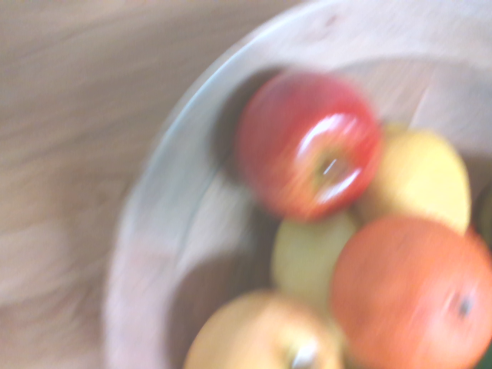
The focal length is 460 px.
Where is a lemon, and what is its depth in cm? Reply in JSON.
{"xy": [420, 181], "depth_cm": 24.8}
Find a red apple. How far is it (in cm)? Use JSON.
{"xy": [308, 145], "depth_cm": 22.0}
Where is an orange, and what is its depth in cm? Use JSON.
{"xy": [412, 280], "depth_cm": 20.0}
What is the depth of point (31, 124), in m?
0.369
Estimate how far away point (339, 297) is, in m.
0.220
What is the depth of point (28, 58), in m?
0.377
